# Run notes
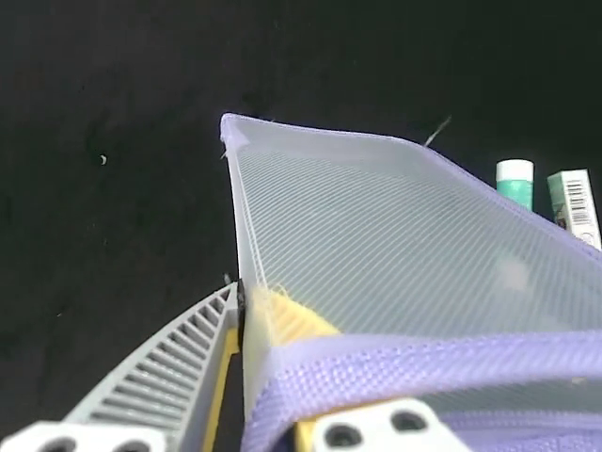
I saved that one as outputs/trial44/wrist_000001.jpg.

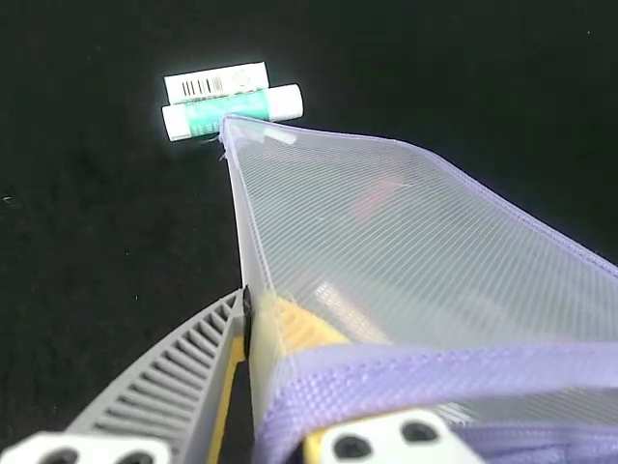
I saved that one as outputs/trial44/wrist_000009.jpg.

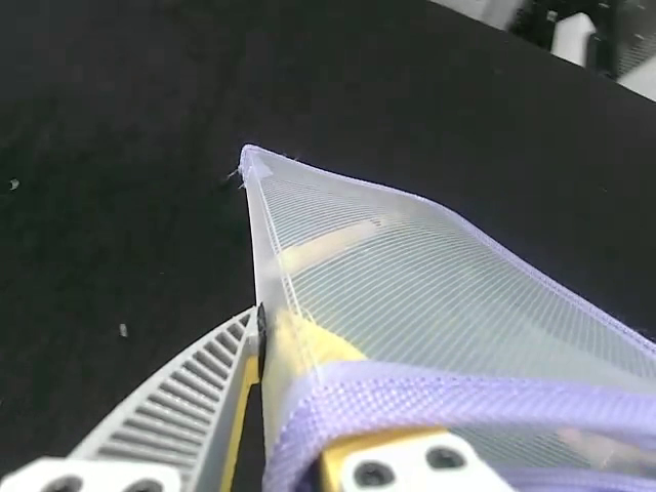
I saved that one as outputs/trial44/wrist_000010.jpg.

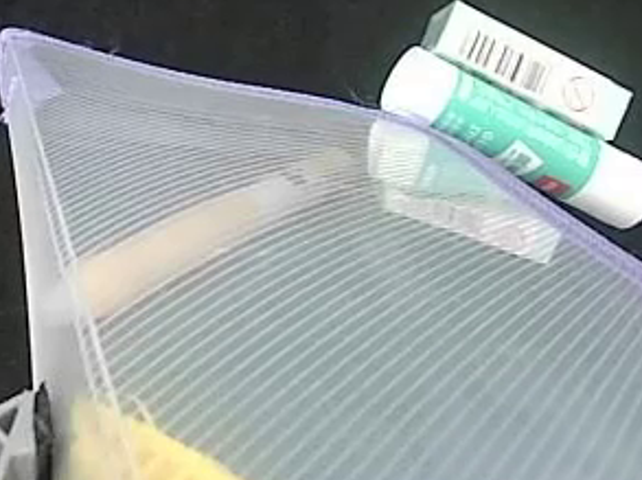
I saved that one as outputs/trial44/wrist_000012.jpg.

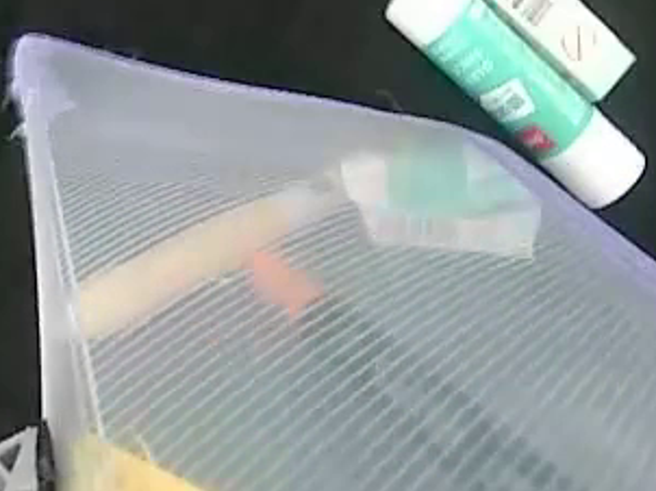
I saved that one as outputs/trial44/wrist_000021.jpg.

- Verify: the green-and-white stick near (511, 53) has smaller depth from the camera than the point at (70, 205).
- No
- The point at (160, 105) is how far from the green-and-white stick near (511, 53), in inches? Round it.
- Around 5 in
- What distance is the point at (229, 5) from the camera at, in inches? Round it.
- Around 10 in
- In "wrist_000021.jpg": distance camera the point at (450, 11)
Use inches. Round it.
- Around 12 in
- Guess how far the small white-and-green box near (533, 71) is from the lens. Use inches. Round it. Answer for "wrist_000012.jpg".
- Around 12 in
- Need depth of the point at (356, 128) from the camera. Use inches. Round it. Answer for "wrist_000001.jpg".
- Around 11 in
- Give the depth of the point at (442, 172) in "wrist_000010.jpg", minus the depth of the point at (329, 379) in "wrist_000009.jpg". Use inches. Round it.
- 11 in
